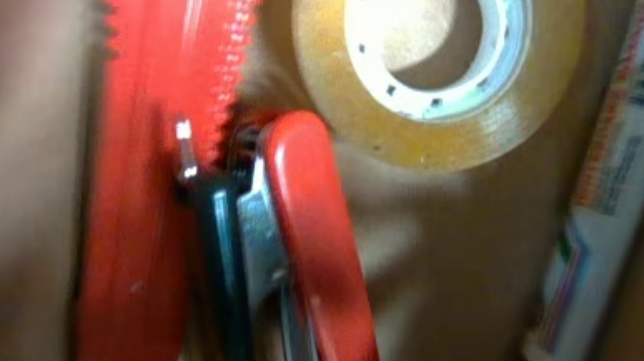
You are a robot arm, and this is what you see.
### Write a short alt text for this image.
Blurry close-up of a roll of tape, a red-handled tool and other small items on a brown surface.

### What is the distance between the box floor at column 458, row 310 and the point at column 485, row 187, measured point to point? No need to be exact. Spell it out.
three centimetres

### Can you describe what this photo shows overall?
It is a blurry close-up of a few items on a brown surface that looks like cardboard. A roll of yellowish clear tape is at the top, a red-handled tool and a dark pen-like object are near the middle, and a red piece with a toothed edge runs down the left. A white item with coloured printing is partly visible on the right.

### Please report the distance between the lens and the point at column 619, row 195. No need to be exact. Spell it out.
eleven centimetres

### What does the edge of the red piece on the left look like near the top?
It is jagged, with a row of small teeth along it.

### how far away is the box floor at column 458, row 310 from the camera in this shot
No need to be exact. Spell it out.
fourteen centimetres

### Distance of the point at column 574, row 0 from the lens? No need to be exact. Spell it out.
ten centimetres

